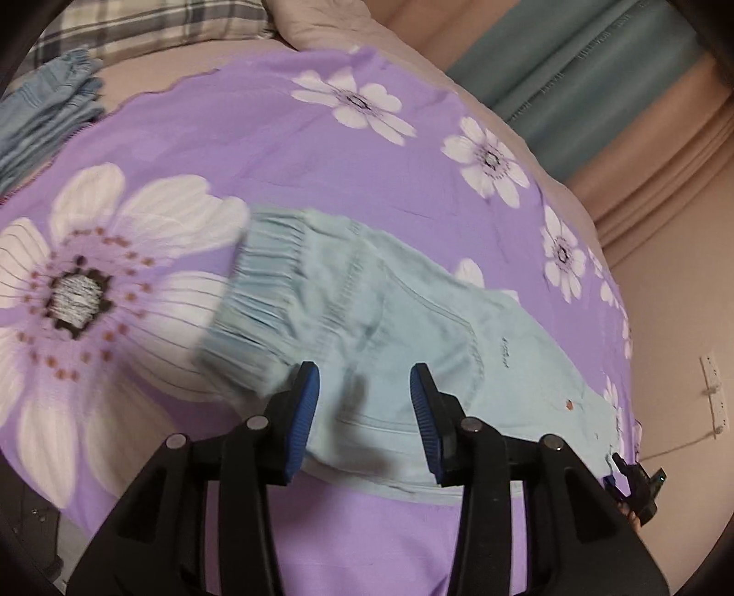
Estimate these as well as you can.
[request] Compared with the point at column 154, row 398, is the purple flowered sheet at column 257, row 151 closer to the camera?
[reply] no
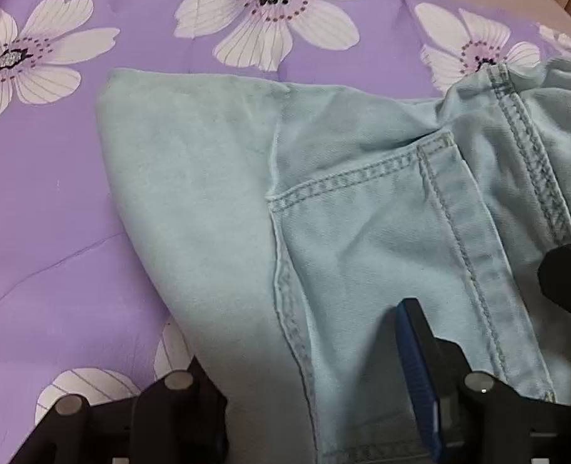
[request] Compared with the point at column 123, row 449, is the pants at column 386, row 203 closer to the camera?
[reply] no
